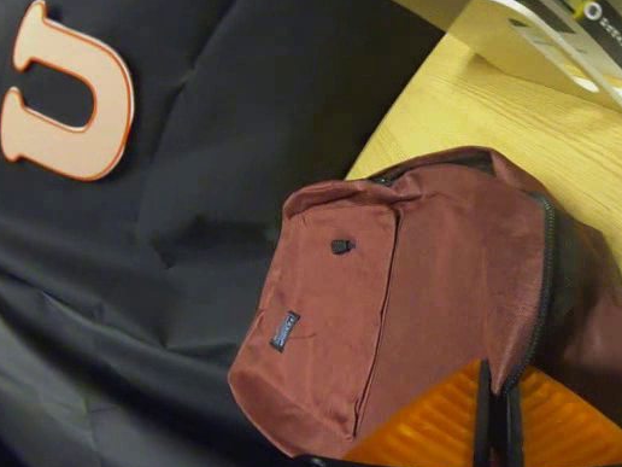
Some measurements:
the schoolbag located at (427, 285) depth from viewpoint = 228 mm.
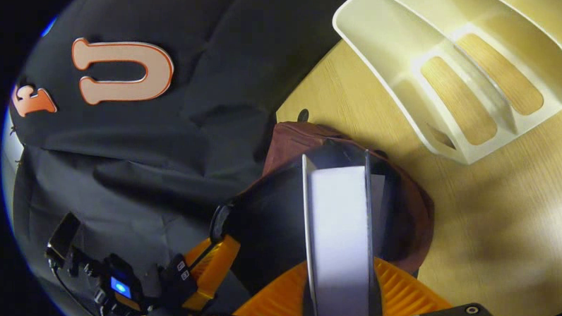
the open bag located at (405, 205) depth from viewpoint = 273 mm.
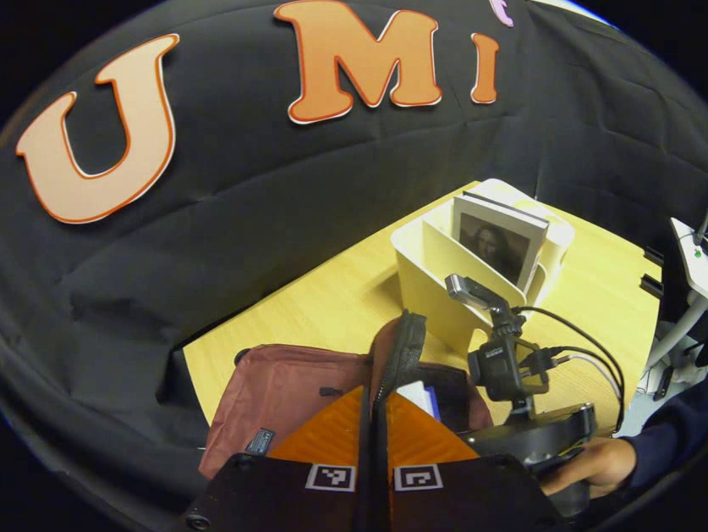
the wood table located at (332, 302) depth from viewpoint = 589 mm.
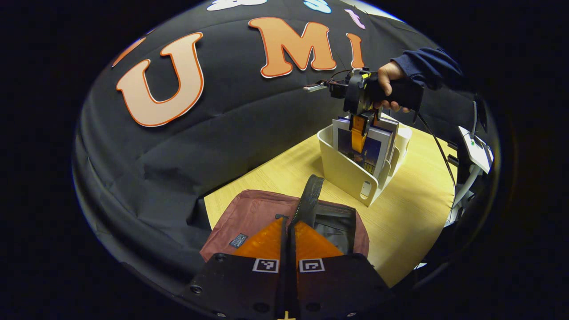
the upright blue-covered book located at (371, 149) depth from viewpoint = 295 mm.
